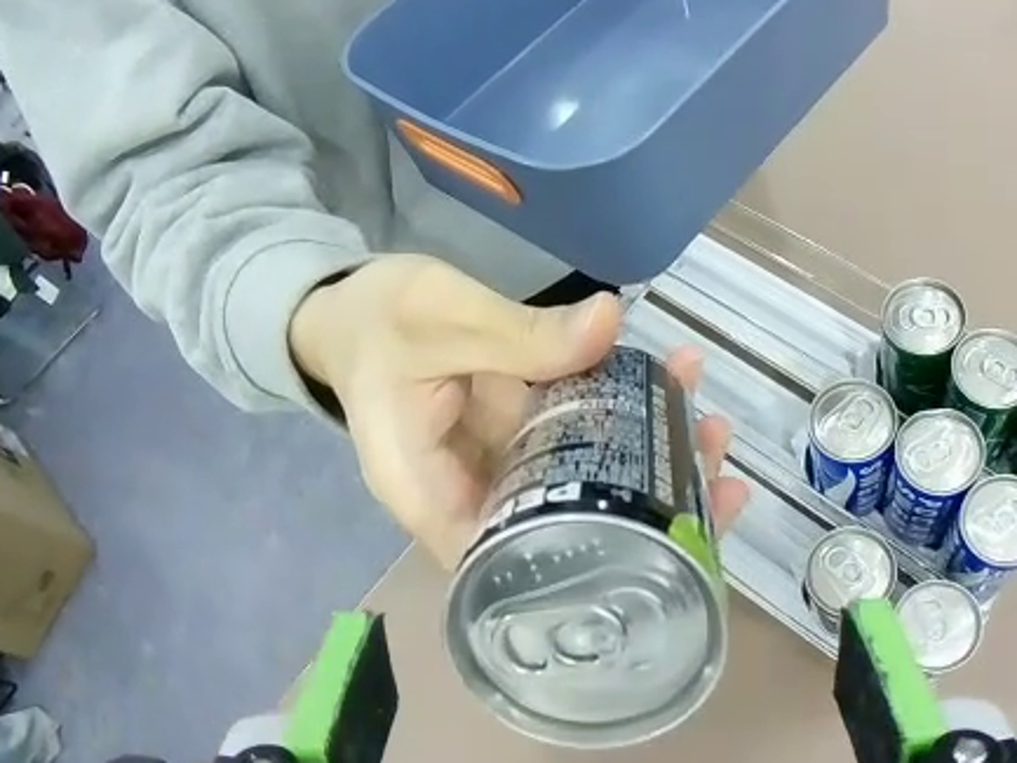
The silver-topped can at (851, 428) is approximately 4.7 centimeters in width.
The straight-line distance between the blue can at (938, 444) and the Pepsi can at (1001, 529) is 6.0 centimeters.
